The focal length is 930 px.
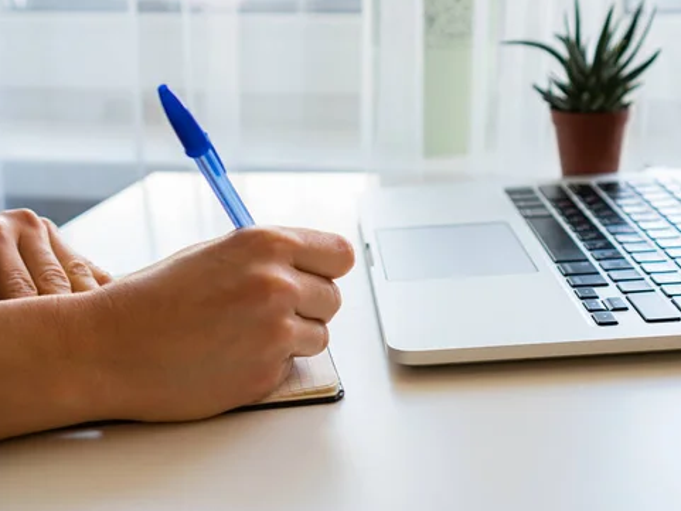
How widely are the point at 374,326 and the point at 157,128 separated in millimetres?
1135

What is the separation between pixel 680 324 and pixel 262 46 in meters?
1.15

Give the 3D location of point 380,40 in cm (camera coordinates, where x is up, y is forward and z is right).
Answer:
(35, 151, 6)

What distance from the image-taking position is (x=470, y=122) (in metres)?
1.54

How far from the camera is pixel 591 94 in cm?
101

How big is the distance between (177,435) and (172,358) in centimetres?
4

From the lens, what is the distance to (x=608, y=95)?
101 centimetres

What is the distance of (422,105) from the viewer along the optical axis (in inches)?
60.8

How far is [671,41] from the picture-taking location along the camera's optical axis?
1.46 metres

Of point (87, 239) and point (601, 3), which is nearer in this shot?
point (87, 239)

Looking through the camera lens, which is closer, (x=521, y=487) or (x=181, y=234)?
(x=521, y=487)

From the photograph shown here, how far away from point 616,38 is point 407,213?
73 centimetres

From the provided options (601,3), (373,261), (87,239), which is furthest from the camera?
(601,3)

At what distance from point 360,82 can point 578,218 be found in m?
0.86

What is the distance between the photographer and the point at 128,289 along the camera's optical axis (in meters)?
0.53

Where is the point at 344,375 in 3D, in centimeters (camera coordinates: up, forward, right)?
(-8, 58, 0)

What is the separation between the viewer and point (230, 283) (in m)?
0.53

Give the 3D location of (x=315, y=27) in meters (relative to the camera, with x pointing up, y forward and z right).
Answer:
(0.39, 1.58, -0.04)

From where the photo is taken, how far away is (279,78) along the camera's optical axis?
1.61 metres

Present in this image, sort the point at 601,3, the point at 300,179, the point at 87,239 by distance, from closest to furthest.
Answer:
the point at 87,239
the point at 300,179
the point at 601,3

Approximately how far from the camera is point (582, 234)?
762 millimetres

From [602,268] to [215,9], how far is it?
105cm

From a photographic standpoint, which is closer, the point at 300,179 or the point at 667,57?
the point at 300,179
